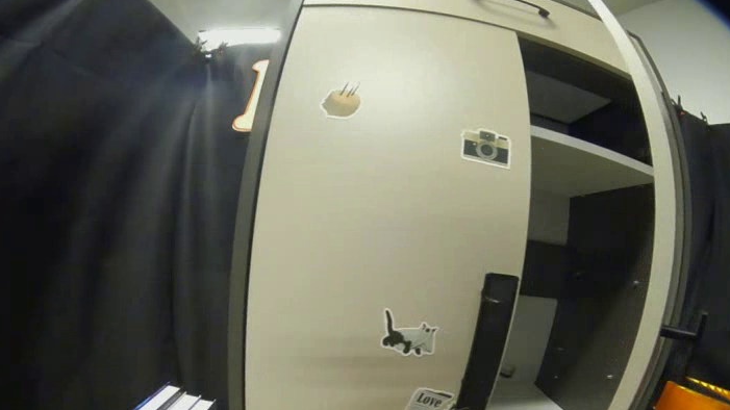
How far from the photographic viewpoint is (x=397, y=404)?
26.4cm

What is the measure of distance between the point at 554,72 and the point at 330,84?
343 mm

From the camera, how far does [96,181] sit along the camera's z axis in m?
0.59

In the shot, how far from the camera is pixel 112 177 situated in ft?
2.11

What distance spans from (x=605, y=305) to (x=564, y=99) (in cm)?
39.3

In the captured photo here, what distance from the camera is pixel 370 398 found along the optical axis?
26.4 centimetres

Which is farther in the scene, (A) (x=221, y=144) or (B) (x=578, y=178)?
(A) (x=221, y=144)

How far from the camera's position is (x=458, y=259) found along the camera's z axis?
0.28 m

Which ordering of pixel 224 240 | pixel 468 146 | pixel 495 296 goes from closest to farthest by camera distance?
pixel 495 296
pixel 468 146
pixel 224 240

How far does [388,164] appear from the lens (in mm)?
296

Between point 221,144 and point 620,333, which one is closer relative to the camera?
point 620,333

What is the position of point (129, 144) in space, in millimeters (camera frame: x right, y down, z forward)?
(-585, -215, 691)

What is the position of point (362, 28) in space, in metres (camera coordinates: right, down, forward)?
(0.002, -0.229, 0.328)

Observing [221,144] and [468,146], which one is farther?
[221,144]

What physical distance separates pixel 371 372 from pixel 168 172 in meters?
0.85

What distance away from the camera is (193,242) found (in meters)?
0.88

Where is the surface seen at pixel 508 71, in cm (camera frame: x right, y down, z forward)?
(15.6, -17.6, 31.8)

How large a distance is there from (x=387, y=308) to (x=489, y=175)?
6.58 inches

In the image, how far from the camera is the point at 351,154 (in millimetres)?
297

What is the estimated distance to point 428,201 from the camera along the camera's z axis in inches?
11.43

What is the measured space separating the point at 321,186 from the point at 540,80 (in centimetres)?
41.6

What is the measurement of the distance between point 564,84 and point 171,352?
1192 millimetres

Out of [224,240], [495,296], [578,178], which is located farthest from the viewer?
[224,240]
